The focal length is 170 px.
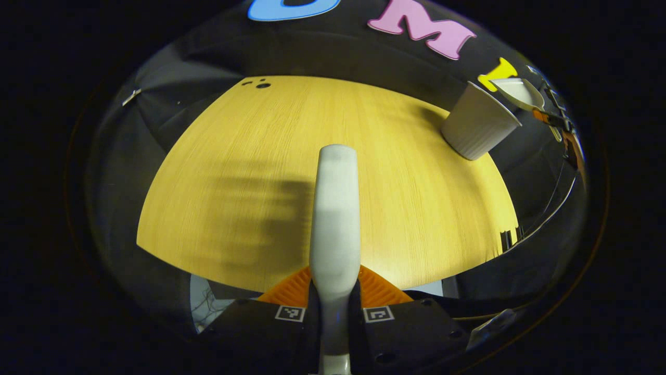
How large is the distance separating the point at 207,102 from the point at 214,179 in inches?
20.89

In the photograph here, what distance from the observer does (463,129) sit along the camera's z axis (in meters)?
0.355

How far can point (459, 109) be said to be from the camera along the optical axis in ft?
1.122

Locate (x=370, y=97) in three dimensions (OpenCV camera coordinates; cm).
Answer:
(13.4, -37.7, 49.9)

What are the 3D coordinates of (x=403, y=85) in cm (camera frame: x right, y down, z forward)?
(30.0, -50.6, 52.6)

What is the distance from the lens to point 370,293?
0.292 ft

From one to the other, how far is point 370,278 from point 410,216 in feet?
0.696

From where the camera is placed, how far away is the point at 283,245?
0.229 m

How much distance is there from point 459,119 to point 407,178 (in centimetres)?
31.8

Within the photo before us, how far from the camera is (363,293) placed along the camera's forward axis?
90 millimetres

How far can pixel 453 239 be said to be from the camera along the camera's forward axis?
26.8 centimetres

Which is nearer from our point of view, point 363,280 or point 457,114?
point 363,280

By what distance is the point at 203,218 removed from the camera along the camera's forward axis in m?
0.224

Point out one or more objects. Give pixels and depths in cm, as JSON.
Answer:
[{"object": "tabletop", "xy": [364, 172], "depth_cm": 32.1}, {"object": "yellow wood-grain desk", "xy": [250, 172], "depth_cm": 28.4}]

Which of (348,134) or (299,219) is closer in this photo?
(299,219)

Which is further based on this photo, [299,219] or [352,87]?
[352,87]

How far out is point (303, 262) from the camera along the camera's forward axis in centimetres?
22.0

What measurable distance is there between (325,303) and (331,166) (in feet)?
0.404
